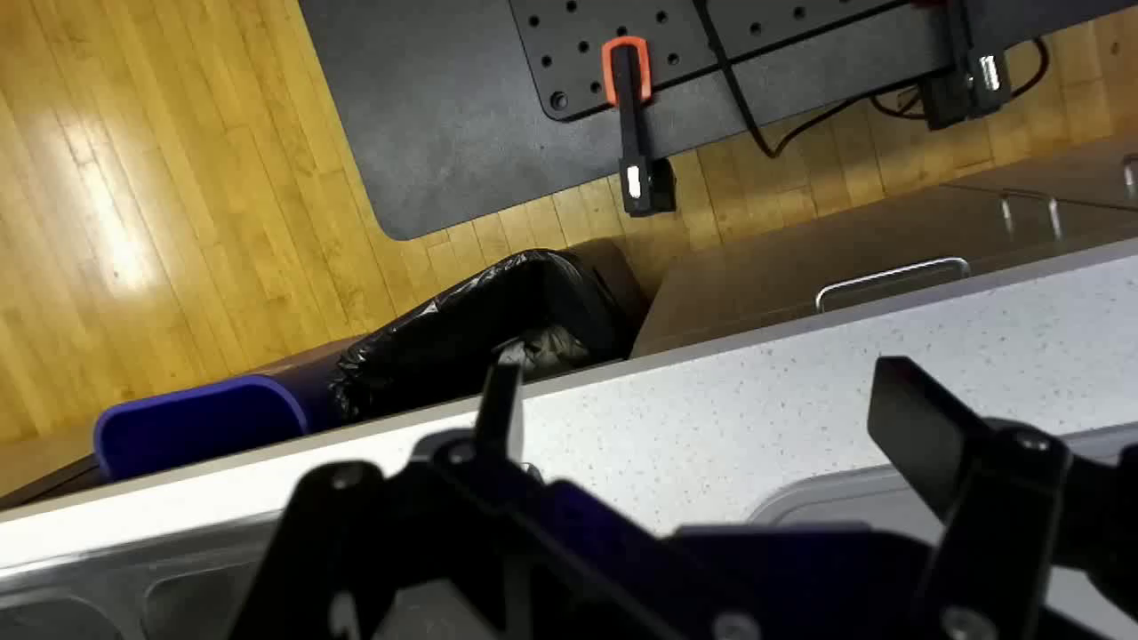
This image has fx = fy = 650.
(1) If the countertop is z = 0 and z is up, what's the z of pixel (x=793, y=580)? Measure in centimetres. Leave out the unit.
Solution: 31.5
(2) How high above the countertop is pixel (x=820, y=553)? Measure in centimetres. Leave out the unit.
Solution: 30.9
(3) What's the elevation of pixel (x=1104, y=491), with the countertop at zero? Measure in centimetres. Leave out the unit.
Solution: 27.6
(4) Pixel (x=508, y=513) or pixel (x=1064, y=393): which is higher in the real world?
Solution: pixel (x=508, y=513)
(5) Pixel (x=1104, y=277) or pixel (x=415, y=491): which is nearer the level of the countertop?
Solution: pixel (x=1104, y=277)
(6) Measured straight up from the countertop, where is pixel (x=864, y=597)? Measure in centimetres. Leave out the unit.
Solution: 31.7
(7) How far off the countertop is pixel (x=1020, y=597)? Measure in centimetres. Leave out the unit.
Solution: 32.2
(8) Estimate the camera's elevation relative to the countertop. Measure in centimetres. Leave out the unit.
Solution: 39.5
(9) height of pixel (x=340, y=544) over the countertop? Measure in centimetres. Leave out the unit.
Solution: 32.3
